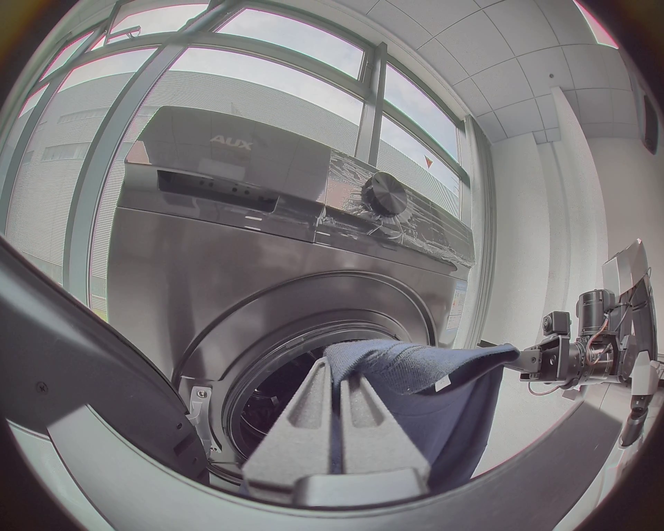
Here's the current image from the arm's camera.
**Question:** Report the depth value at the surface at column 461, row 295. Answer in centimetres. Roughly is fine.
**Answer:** around 34 centimetres

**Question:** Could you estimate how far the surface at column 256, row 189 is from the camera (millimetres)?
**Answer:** around 151 millimetres

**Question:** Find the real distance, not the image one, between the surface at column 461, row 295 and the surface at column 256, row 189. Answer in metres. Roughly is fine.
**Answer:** around 0.42 metres

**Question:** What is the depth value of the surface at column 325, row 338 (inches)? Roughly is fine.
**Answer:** around 8 inches

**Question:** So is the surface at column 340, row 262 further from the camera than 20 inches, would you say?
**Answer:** no

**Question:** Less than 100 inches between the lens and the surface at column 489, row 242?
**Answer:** yes

